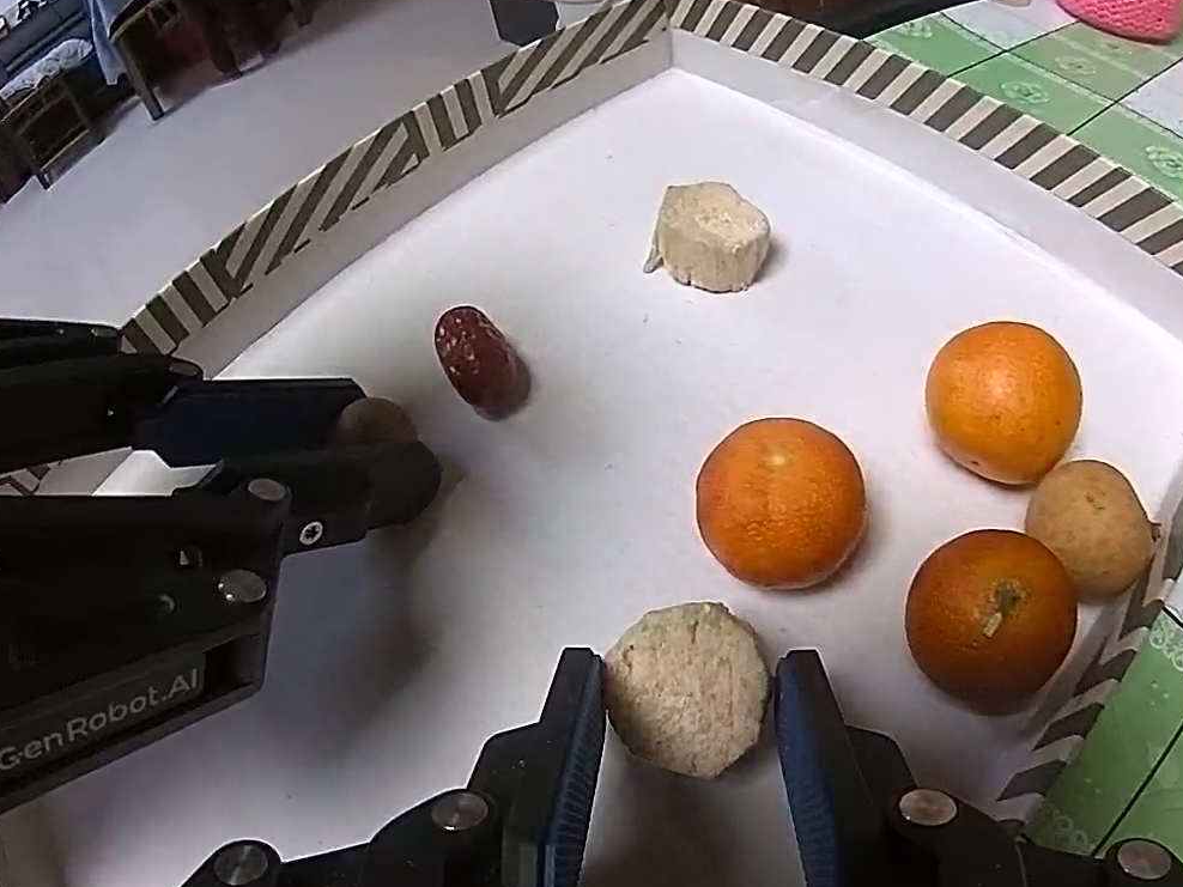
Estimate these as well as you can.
**Question:** With y measured upward from the image's bottom edge, is the y of the oranges greater than the y of the beige chunk?
**Answer:** yes

**Question:** Suppose a toy car drives from the oranges straight to the photo's left side. Does it have to cross the middle of the photo?
**Answer:** yes

